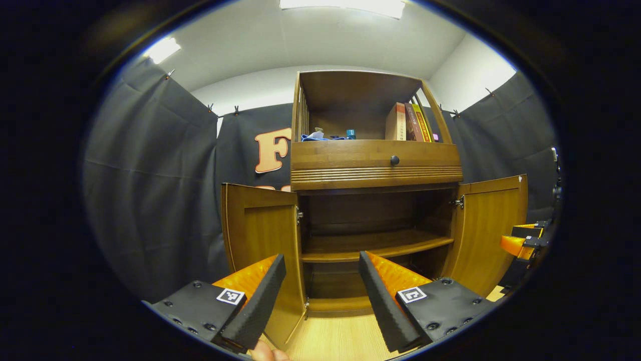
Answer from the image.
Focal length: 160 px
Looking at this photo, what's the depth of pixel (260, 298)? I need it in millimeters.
68
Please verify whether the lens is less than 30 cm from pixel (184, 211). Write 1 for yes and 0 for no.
0
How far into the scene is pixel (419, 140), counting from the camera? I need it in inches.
21.5
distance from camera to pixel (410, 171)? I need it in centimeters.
40.5
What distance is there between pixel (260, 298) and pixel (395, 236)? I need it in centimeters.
65.3
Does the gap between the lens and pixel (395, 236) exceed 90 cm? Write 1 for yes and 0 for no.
0
